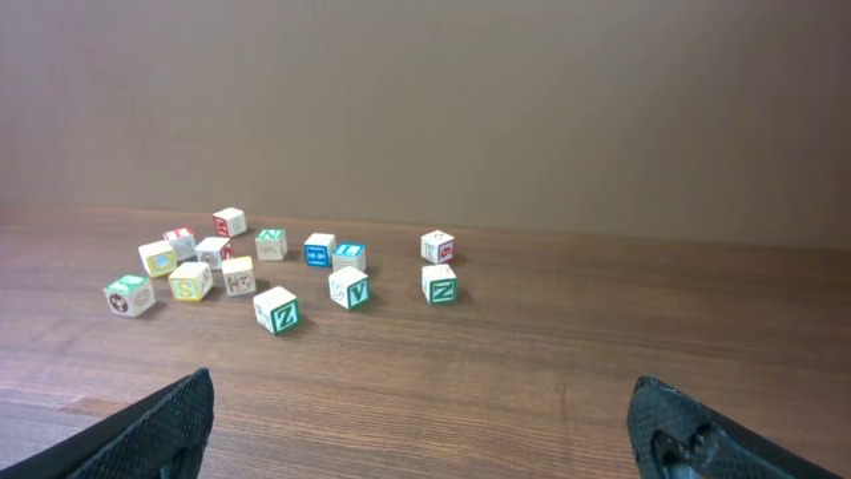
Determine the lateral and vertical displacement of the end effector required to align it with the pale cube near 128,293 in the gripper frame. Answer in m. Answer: Go 0.294 m to the left and 0.156 m down.
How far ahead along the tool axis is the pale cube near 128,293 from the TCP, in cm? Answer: Estimated 29.2 cm.
